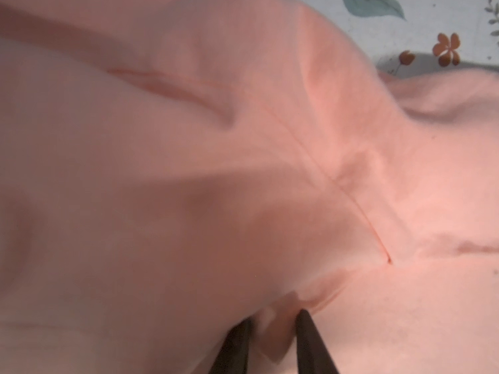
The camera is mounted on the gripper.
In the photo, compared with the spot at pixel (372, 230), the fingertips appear lower.
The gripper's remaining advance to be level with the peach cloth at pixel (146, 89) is 0.02 meters.
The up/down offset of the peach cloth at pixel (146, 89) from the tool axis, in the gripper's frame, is 0.08 meters up.
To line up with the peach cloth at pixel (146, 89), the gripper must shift left.
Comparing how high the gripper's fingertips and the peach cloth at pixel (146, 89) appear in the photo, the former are lower.
